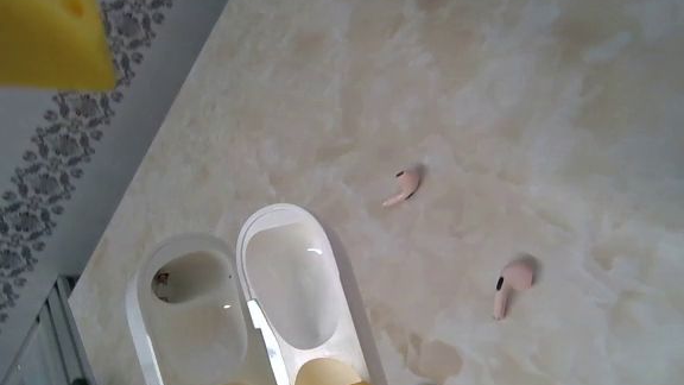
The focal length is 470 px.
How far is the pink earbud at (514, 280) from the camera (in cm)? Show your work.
Real span ~ 2.7 cm
Edge pixels: (494, 304), (527, 265)
Span in pixels = sqrt((527 - 494)**2 + (304 - 265)**2) = 51 px
Depth = focal length * real span / span in pixels = 470 * 2.7 / 51 = 24.9 cm
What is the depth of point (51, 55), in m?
0.123
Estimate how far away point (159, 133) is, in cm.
60.6
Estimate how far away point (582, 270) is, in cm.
23.8
